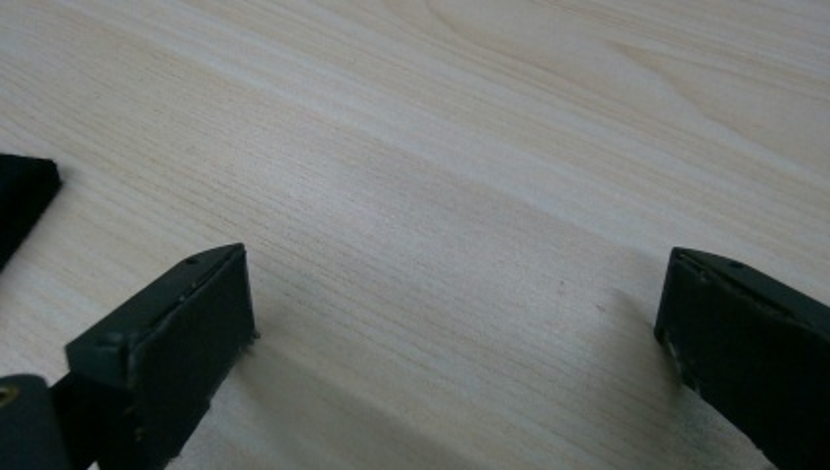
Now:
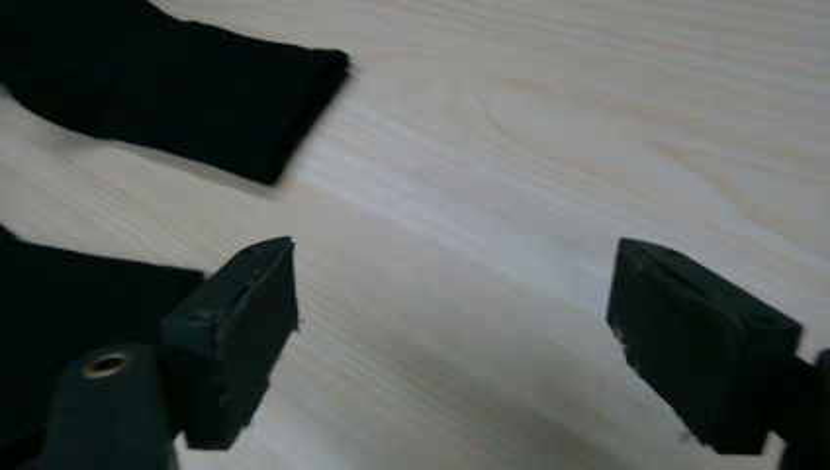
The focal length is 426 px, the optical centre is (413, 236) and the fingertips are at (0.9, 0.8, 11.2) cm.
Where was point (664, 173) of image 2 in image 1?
[626, 73]
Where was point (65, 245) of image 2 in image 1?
out of view
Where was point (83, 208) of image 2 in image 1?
out of view
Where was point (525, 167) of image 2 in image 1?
[477, 63]
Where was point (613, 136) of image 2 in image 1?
[572, 35]
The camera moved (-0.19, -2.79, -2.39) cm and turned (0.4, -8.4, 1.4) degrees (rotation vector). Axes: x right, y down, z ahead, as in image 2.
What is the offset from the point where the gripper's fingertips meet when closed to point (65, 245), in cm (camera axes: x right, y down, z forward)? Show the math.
In image 1: out of view, so can't triangulate
Depth by eye: about 17.3 cm
Right of the camera: about -14.3 cm
Down from the camera: about 0.4 cm
From the fingertips = (right, down, depth) - fingertips = (-14.3, 0.4, 17.3) - (0.9, 0.8, 11.2) = (-15.2, -0.4, 6.1) cm
Between the fingers? no
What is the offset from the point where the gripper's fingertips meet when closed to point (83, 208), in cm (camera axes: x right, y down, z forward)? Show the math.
In image 1: out of view, so can't triangulate
Depth by eye: about 18.1 cm
Right of the camera: about -14.2 cm
Down from the camera: about -1.2 cm
From the fingertips = (right, down, depth) - fingertips = (-14.2, -1.2, 18.1) - (0.9, 0.8, 11.2) = (-15.1, -2.0, 6.9) cm
Between the fingers? no
